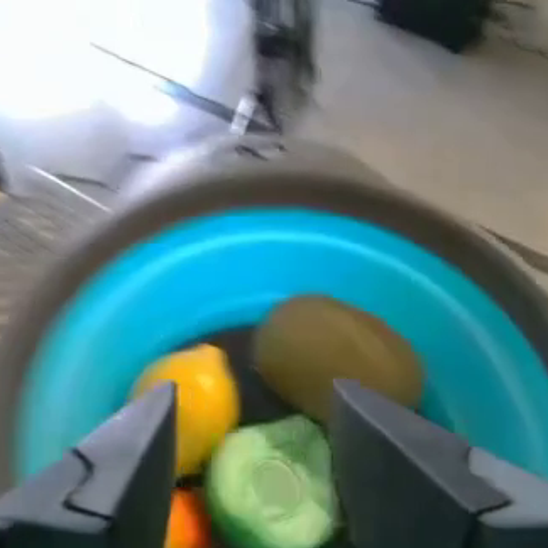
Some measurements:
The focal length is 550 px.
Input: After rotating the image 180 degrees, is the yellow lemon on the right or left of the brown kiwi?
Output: Right.
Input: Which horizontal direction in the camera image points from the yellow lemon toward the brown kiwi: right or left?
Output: Right.
